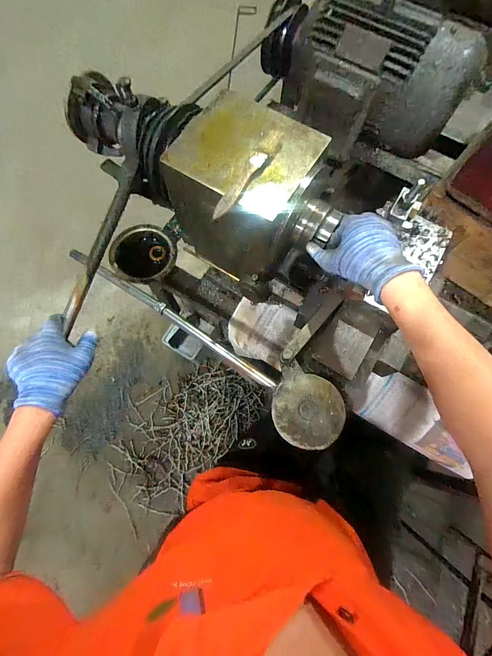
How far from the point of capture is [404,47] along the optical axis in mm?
485

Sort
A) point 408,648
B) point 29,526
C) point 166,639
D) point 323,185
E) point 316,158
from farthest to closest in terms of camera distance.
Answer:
point 29,526
point 323,185
point 316,158
point 408,648
point 166,639

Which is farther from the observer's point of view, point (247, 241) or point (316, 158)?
point (247, 241)

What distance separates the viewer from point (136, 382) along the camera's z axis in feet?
4.380

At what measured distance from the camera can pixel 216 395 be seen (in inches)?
48.95

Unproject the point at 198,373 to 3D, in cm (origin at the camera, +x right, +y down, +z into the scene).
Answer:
(-20.5, 19.6, 130.3)

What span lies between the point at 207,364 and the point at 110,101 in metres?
0.986

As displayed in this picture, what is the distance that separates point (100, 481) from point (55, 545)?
230mm

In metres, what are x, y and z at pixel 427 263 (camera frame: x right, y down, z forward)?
(0.274, -0.097, 0.459)

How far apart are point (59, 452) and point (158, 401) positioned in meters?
0.411

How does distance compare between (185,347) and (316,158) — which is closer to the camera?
(316,158)

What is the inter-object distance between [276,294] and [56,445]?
1153mm

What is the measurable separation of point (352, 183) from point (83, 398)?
1.274m

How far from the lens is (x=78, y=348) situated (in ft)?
1.269

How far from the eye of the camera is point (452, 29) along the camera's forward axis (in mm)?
476

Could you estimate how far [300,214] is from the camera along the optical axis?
0.416 m

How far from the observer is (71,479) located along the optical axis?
46.04 inches

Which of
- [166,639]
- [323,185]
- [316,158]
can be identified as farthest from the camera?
[323,185]

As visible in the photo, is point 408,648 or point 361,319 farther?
point 361,319

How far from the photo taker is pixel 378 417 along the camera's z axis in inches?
23.01

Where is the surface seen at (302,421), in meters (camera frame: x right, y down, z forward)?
(0.078, 0.129, 0.419)

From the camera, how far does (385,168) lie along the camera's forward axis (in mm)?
775

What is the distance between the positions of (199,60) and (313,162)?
5.529 feet
